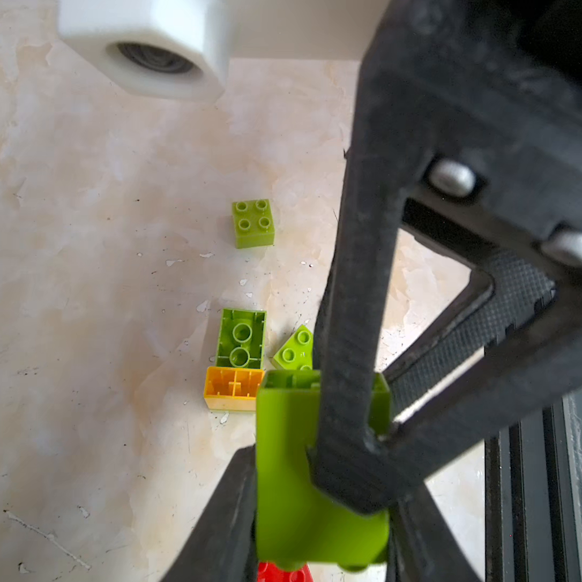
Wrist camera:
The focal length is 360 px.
Query: Let me know whether the tall lime-green brick near (252, 213) exceeds 6 cm in width. True or false?
Result: false
Query: Depth reading at the green brick near (241, 331) in centimeters? Round it.
Result: 26
Query: What's the depth of the tall lime-green brick near (252, 213) in this frame in centimeters? Round it.
Result: 29
Query: Q: distance between the green brick near (241, 331) and the tall lime-green brick near (252, 213) in centimeters? Round it.
Result: 9
